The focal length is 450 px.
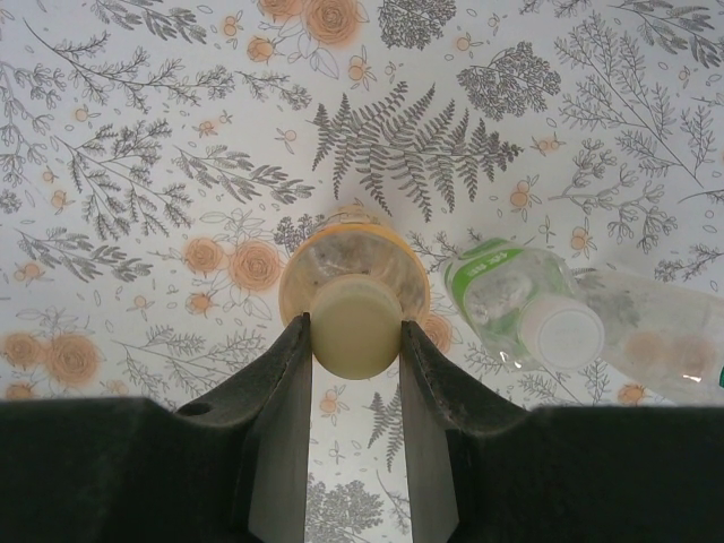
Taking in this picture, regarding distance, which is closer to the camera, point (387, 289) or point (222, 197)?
point (387, 289)

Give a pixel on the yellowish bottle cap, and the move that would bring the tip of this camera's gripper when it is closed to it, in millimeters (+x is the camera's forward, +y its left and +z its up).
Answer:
(355, 330), offset (-11, 1, 0)

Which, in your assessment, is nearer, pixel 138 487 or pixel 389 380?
pixel 138 487

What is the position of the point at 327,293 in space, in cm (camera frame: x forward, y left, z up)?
(13.9, 1.1, -0.7)

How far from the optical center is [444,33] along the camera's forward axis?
0.325 m

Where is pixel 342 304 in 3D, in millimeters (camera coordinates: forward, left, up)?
(136, 7, -11)

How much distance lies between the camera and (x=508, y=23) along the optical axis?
0.324 meters

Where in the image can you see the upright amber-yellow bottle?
(353, 258)

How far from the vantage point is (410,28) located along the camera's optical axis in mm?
325

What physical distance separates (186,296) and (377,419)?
0.184m

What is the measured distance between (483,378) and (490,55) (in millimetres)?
249

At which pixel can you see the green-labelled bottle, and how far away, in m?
(494, 289), 0.246 m

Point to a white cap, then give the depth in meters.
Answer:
[562,332], 0.191 meters

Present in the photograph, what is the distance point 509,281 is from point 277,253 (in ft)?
0.601

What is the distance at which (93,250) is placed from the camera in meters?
0.350

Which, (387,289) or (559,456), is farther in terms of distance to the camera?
(387,289)

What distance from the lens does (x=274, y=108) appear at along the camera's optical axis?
13.14 inches

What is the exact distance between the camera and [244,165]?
0.340 m

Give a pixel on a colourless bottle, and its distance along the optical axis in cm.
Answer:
[662, 339], 24.6 cm

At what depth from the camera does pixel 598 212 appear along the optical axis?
34.1cm

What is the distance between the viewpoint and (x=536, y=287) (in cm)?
22.2

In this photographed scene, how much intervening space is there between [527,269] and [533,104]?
0.162 meters
